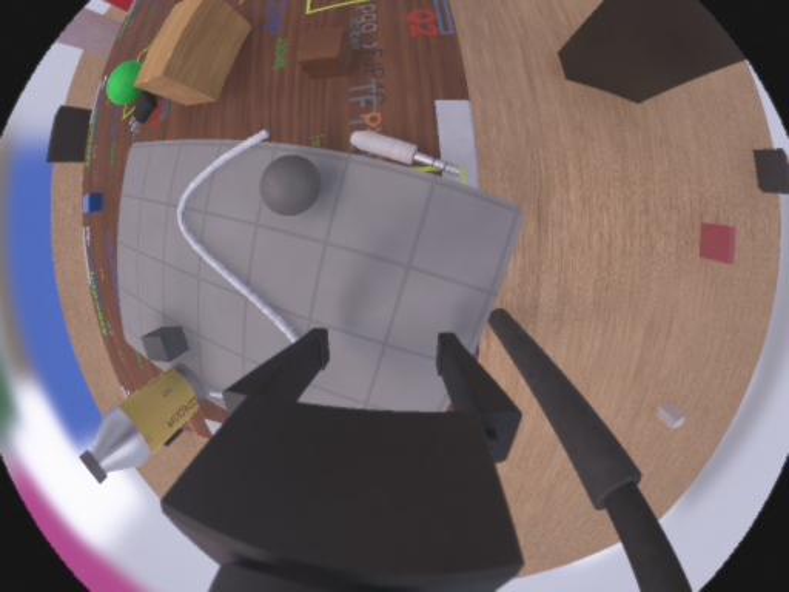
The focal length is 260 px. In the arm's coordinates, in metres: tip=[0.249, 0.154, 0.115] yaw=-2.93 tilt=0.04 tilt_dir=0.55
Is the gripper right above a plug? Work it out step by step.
Plug: pixel (398, 150)
Where the gripper would land: (386, 332)
Offset right in the picture ≈ 0.007 m
Offset up in the picture ≈ 0.122 m
Picture right, in the arm's axes = (cos(yaw), sin(yaw)) = (cos(-2.93), sin(-2.93)) = (-0.978, -0.210)
Picture up, in the arm's axes = (-sin(yaw), cos(yaw)) = (0.210, -0.978)
Move = offset right × picture right + offset up × picture up = 0.007 × (-0.978, -0.210) + 0.122 × (0.210, -0.978) = (0.019, -0.121) m
Target = tip + move = (0.249, 0.154) + (0.019, -0.121) = (0.268, 0.033) m
Distance to move = √(0.019² + (-0.121)²) = 0.122 m
Lined up (within 0.02 m)? 0.122 ≥ 0.02, so no
